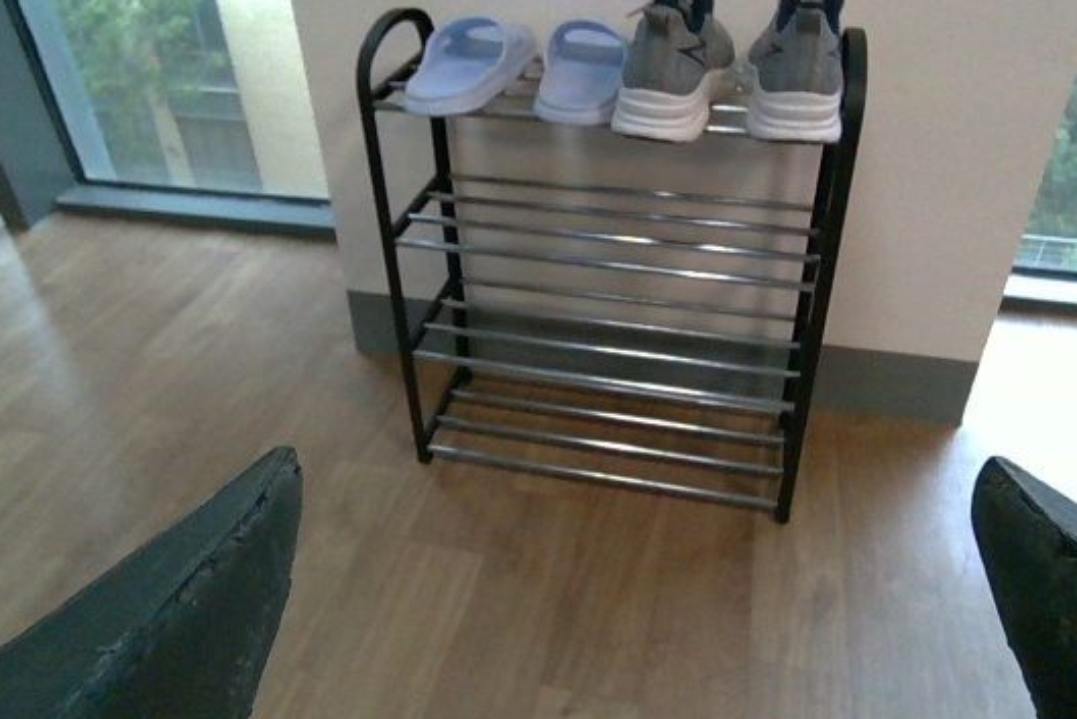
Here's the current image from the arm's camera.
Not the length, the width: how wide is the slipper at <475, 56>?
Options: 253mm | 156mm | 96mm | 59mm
96mm
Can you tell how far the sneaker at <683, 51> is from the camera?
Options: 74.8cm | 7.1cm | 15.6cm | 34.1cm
74.8cm
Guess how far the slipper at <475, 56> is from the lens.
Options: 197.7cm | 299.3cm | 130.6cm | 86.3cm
86.3cm
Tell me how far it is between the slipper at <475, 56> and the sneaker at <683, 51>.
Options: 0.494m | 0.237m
0.237m
